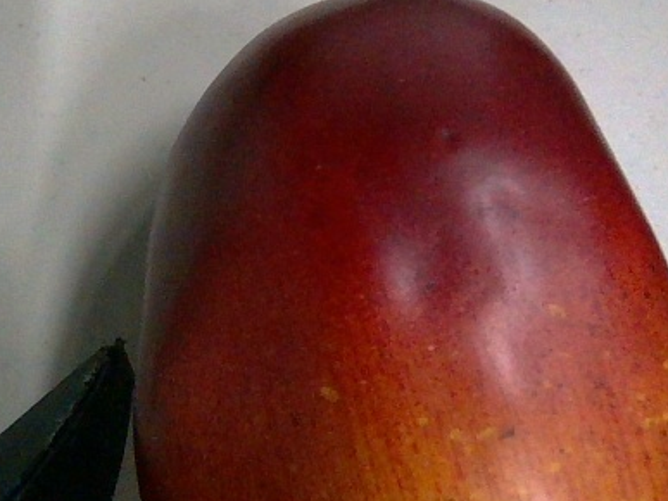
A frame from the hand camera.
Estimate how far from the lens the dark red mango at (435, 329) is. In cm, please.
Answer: 7 centimeters
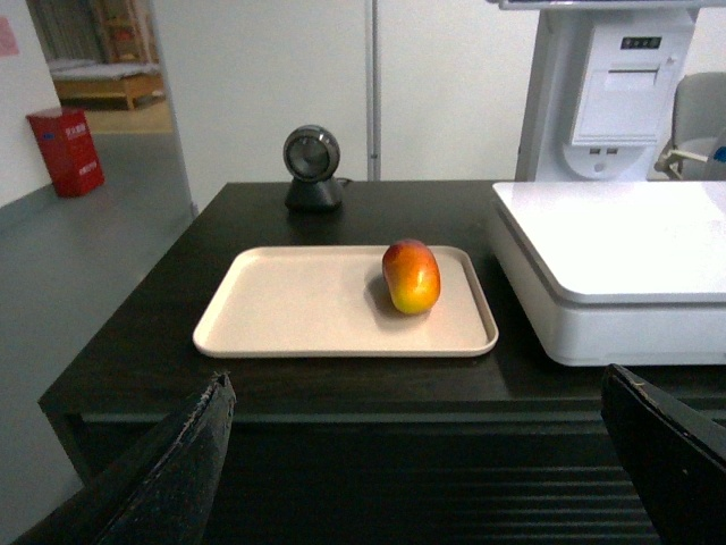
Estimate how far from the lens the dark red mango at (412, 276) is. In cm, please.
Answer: 47 centimeters
